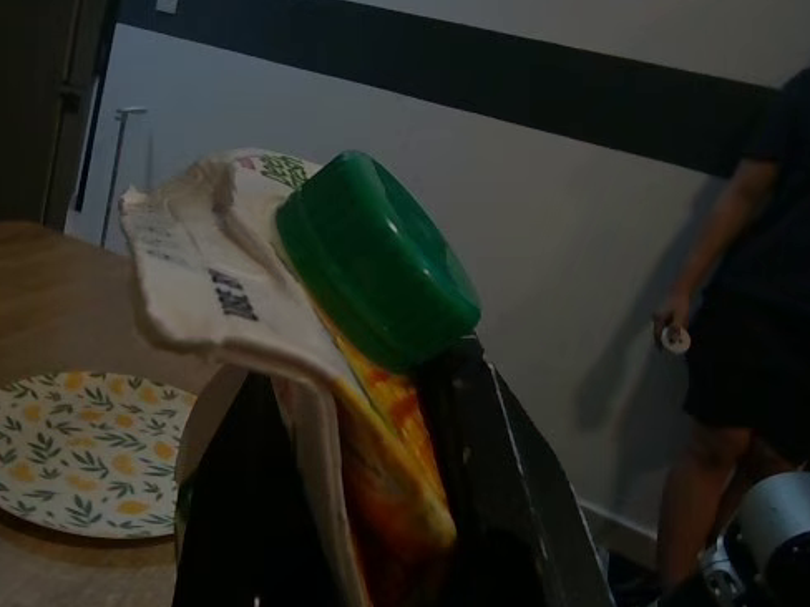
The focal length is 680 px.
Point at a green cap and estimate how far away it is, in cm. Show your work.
Location: (374, 262)
Endpoints: (311, 178), (441, 350)
Span in the image = sqrt((441 - 311)**2 + (350 - 178)**2) = 216 px
Physical span ~ 2.4 cm
Depth = focal length * physical span / span in the image = 680 * 2.4 / 216 = 7.6 cm
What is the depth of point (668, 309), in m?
1.27
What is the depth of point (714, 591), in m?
0.32
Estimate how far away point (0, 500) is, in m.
0.35
